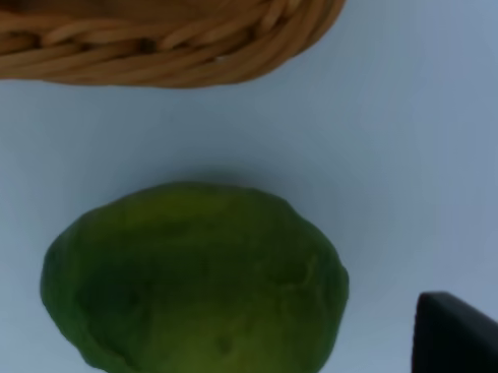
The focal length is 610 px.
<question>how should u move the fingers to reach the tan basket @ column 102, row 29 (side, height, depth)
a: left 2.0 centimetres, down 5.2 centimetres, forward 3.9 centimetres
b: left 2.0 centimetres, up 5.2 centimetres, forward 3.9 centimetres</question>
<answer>b</answer>
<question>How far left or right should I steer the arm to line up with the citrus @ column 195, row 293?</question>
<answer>right 0.1 centimetres</answer>
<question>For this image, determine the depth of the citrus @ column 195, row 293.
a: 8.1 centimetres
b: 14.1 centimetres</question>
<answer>b</answer>
